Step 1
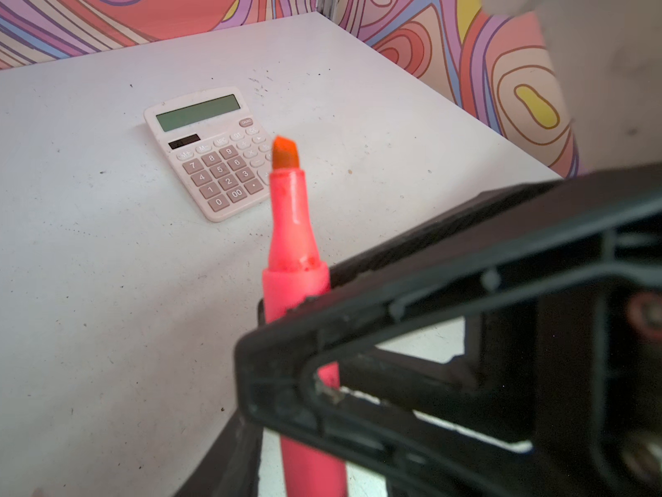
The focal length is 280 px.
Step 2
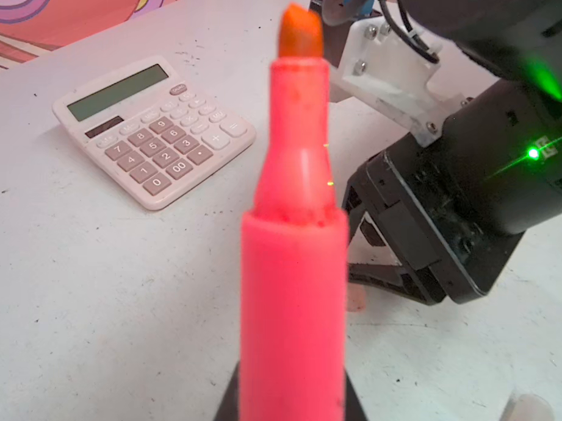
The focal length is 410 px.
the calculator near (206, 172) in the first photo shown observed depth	30 cm.
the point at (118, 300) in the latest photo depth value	27 cm.
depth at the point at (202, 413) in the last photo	22 cm.
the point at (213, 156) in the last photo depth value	34 cm.
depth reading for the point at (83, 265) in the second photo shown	29 cm.
